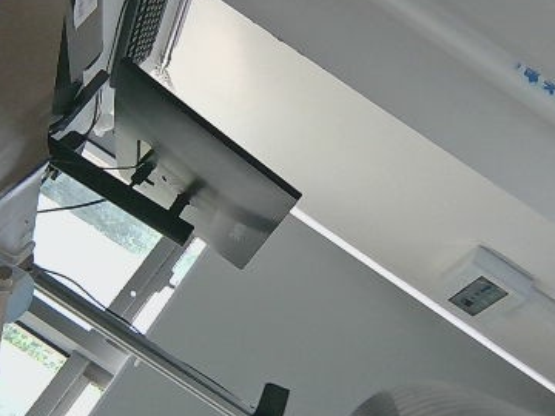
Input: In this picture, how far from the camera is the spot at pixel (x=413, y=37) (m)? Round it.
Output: 2.51 metres.
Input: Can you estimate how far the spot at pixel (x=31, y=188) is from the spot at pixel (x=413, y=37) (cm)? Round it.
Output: 175 centimetres.
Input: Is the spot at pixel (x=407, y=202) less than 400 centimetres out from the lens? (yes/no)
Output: Yes.
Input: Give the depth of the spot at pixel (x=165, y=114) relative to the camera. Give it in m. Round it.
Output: 1.03 metres.
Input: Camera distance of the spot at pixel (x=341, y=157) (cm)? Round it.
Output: 261 centimetres.
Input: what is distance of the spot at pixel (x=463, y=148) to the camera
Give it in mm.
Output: 2376 millimetres.
